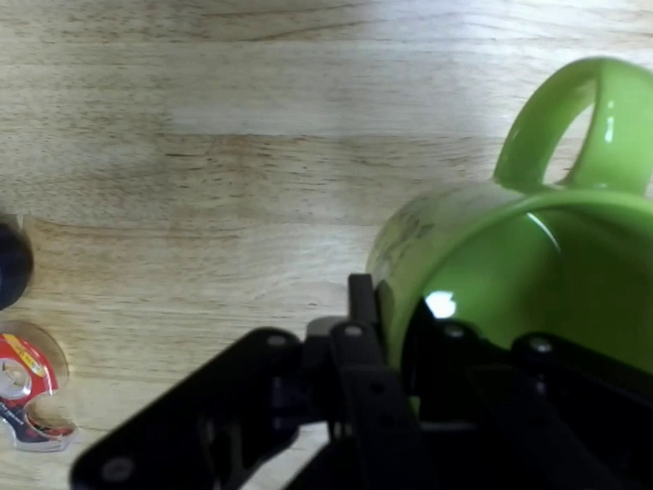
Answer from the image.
what depth is the surface at (520, 201) at
[centimeters] Roughly is fine. Answer: 13 centimeters
Distance from the Scotch tape dispenser seen at (13, 383) to the surface at (21, 433) in centimeters? Roughly is fine. Answer: 4 centimeters
Which is closer to where the photo was taken from, the lime-green mug seen at (576, 262) or the Scotch tape dispenser seen at (13, 383)? Answer: the lime-green mug
